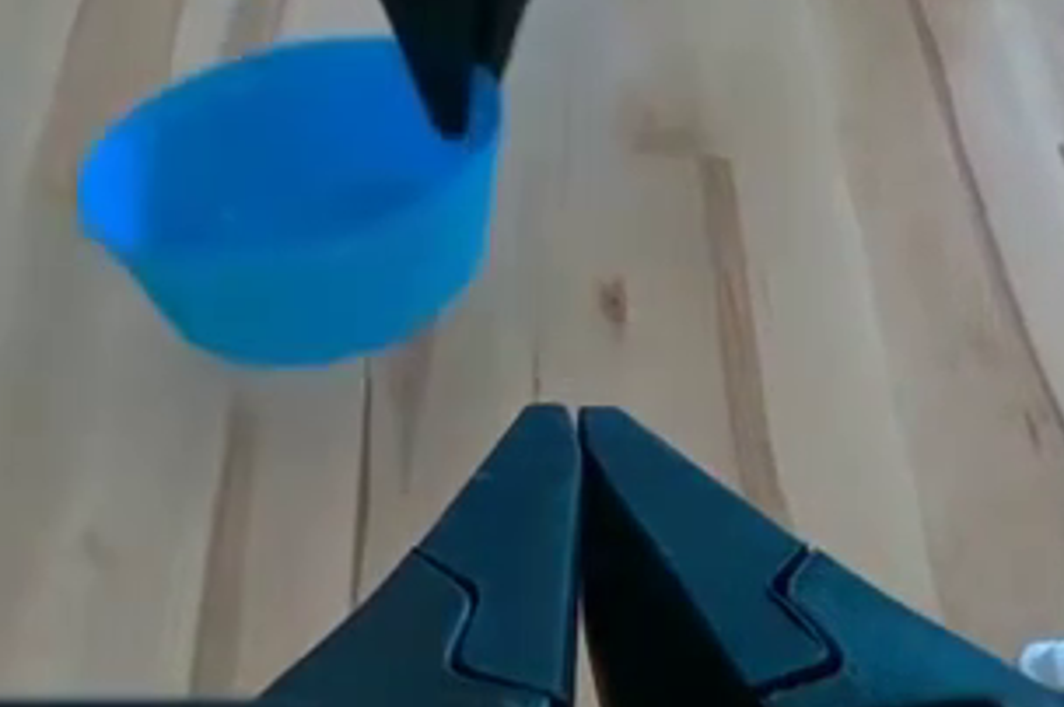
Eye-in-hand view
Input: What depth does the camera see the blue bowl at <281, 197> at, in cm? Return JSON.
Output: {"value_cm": 35.6}
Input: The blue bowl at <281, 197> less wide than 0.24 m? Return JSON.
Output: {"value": true}
